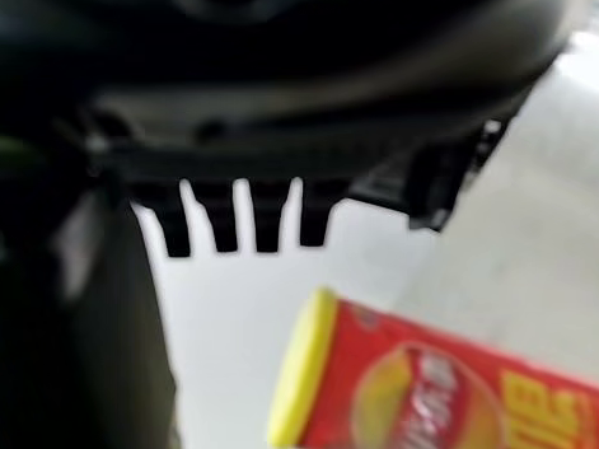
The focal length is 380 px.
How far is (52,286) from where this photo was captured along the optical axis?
0.063 metres

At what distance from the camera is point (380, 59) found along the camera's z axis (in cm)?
5.3

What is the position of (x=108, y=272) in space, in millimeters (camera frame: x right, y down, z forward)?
(-37, 9, 71)

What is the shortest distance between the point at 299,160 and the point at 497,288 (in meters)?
0.452

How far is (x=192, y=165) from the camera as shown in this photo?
0.071 m

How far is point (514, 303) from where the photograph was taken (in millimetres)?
413

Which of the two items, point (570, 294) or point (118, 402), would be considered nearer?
point (118, 402)

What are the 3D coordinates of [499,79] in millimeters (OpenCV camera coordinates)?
(29, -21, 61)

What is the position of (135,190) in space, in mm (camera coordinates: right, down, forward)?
(-35, -7, 79)

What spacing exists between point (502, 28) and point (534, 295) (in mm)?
393

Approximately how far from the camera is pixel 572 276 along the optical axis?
0.332 meters

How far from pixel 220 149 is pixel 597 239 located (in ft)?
1.149

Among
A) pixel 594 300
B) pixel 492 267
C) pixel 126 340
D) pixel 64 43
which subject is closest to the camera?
pixel 64 43

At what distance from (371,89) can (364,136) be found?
1.1 cm

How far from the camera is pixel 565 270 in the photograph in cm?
34.4

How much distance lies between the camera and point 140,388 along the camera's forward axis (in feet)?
0.268

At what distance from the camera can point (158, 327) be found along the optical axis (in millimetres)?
89

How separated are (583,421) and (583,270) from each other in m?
0.230

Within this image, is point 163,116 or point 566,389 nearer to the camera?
point 163,116

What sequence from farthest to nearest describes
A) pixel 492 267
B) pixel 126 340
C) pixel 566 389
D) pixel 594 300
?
1. pixel 492 267
2. pixel 594 300
3. pixel 566 389
4. pixel 126 340

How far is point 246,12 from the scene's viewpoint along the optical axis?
5.0cm

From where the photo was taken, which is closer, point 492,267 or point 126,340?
point 126,340

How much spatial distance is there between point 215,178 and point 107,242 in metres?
0.024
